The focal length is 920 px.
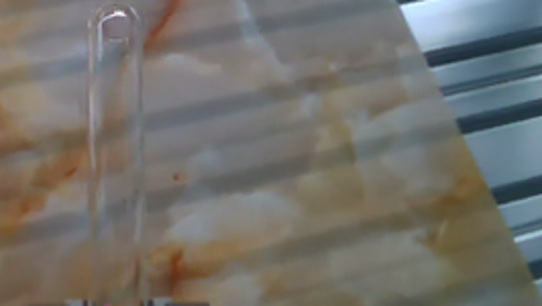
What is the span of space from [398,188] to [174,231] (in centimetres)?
11.9

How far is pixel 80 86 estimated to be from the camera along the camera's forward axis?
18.26 inches

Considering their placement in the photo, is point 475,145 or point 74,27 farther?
point 475,145

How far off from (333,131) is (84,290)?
0.503ft

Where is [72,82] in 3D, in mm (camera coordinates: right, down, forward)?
(-101, -35, 463)

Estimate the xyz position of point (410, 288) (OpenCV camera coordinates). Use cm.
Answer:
(6.7, 6.5, 47.5)

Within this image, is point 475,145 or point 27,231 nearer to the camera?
point 27,231

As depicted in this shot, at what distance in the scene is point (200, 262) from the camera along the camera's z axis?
451mm

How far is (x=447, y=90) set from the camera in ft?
1.701

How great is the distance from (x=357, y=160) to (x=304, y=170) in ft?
0.096

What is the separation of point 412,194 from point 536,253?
0.068 metres

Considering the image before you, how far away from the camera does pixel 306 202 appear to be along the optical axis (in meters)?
0.475

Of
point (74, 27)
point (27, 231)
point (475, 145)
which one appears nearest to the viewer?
point (27, 231)

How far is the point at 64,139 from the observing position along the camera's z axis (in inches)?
17.81

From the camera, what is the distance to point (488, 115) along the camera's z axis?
51.9 cm

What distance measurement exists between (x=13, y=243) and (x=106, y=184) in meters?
0.054

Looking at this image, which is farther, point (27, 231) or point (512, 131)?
point (512, 131)

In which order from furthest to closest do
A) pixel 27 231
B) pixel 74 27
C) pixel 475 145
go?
pixel 475 145, pixel 74 27, pixel 27 231

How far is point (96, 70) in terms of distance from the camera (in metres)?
0.466

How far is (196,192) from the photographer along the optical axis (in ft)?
1.514

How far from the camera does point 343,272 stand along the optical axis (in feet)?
1.536

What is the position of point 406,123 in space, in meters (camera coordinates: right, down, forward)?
(0.071, -0.016, 0.504)
